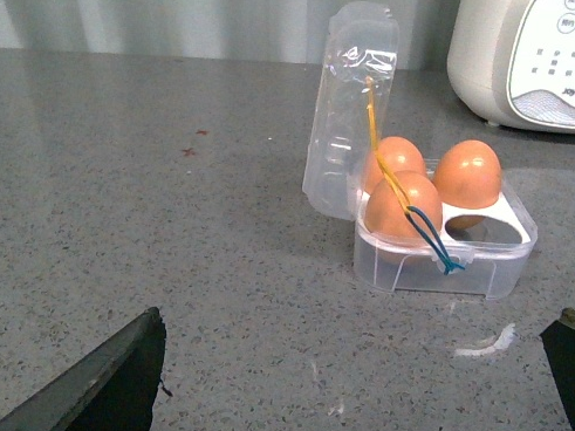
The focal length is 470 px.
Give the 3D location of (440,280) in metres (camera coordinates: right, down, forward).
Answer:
(0.084, 0.036, 0.252)

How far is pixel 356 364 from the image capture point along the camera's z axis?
0.215 metres

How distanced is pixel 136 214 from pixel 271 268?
11.0 centimetres

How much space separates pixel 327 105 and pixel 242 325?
0.118 meters

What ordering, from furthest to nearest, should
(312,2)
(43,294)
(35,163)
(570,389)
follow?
(312,2)
(35,163)
(43,294)
(570,389)

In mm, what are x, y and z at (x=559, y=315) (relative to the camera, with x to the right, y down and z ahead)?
(149, 55, 246)

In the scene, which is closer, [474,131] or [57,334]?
[57,334]

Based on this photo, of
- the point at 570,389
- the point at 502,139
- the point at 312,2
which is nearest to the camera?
the point at 570,389

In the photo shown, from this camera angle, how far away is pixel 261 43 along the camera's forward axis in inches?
27.54

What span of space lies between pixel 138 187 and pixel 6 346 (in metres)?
0.159

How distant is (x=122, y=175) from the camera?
1.228 ft

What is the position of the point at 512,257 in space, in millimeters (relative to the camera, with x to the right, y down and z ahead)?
(119, 22, 239)

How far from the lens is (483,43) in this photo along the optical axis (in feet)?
1.490

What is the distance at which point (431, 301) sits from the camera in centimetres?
25.3

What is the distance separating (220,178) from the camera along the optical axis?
1.226ft

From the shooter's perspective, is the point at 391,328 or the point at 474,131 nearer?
the point at 391,328

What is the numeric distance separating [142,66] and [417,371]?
1.953 feet

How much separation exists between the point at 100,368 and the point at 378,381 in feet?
0.509

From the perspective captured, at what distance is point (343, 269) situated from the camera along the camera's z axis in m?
0.276

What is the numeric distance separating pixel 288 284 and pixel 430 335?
8.2 centimetres

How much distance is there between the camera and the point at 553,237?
0.313 metres

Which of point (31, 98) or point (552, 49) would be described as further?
point (31, 98)

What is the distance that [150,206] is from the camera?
0.334 metres
